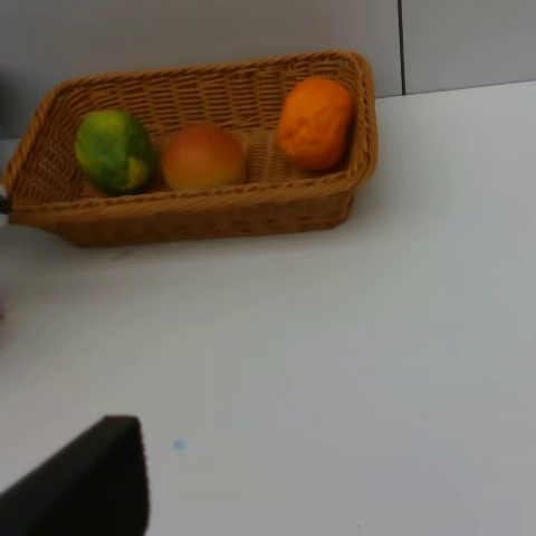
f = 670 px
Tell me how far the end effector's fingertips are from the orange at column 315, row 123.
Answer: 0.436 m
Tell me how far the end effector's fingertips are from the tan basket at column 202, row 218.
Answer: 0.423 m
